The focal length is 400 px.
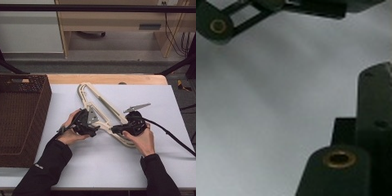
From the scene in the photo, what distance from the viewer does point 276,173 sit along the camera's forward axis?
0.19 meters

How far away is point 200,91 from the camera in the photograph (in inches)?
9.49

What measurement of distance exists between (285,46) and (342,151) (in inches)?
6.09

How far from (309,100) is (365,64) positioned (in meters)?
0.03

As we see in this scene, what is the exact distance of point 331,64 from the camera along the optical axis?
19.9 cm

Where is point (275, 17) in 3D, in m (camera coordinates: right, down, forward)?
(-0.010, -0.047, 0.233)

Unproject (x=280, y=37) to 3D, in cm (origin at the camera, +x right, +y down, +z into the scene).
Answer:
(-0.7, -3.4, 22.5)

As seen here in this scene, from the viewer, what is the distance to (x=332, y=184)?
0.06 m

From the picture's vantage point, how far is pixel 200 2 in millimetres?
149

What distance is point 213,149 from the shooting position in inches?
8.62

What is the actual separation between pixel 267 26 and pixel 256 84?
3.7 centimetres

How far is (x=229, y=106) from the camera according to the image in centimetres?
22.5

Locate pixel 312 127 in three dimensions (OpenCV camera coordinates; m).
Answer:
(0.010, 0.014, 0.190)

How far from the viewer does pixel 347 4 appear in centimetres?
15.5

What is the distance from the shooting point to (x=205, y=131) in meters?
0.23
